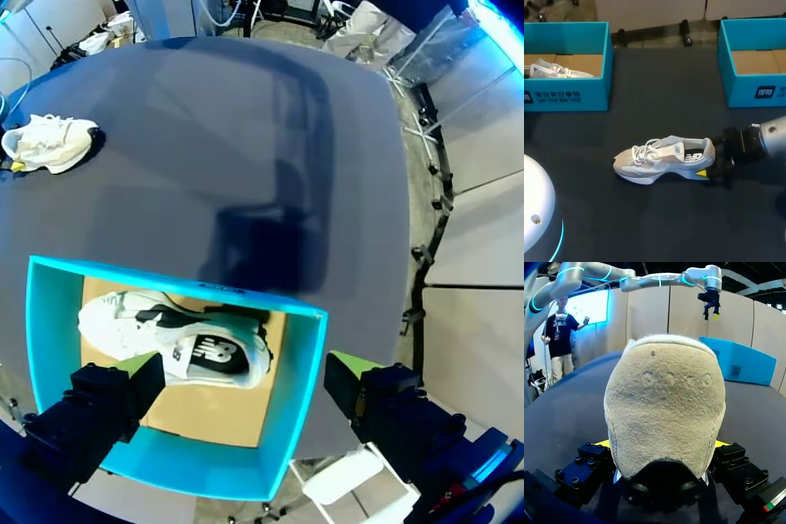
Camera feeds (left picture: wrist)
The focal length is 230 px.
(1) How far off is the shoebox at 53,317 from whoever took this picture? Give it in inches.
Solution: 9.1
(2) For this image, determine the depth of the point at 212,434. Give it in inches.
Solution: 12.6
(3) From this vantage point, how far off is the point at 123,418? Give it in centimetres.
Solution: 5.7
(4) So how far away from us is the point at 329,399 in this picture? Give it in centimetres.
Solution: 35.6
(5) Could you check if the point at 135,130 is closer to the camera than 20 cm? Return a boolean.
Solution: false
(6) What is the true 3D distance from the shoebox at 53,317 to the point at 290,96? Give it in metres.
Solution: 0.591
